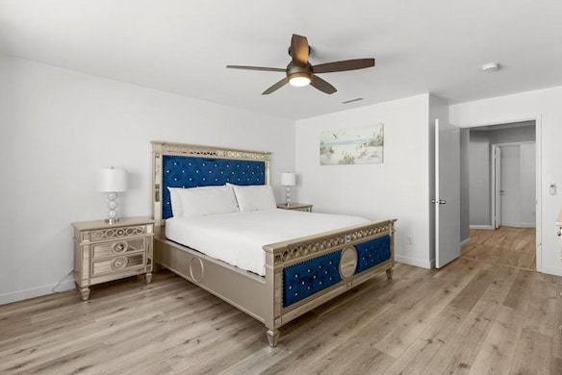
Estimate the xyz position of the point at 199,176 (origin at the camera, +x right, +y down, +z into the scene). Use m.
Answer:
(-1.20, -0.16, 4.13)

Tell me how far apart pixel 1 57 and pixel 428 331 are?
465cm

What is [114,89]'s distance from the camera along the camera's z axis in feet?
11.2

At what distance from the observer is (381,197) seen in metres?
4.39

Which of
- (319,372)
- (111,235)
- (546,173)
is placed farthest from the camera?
(546,173)

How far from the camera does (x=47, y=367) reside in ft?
6.05

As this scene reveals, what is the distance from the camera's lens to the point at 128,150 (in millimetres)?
3545

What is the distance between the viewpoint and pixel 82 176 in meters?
3.21

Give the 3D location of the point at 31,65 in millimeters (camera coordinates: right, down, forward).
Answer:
(-2563, -1251, 2885)

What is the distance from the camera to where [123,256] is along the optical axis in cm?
306

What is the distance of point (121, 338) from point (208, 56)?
8.42 ft

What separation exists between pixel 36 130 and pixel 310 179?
406cm

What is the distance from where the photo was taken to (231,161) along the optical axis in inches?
178

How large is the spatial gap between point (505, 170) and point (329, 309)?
278 inches

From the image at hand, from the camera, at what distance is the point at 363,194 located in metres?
4.63

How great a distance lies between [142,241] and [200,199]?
2.83 feet

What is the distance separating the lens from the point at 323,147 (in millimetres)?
5179

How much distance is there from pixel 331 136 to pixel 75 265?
4141 mm

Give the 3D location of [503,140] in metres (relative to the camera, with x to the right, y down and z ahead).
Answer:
(5.30, -1.11, 6.51)

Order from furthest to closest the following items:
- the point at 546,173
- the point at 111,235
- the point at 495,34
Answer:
the point at 546,173 → the point at 111,235 → the point at 495,34

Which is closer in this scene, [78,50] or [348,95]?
[78,50]

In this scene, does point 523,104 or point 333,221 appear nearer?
point 333,221

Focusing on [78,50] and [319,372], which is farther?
[78,50]
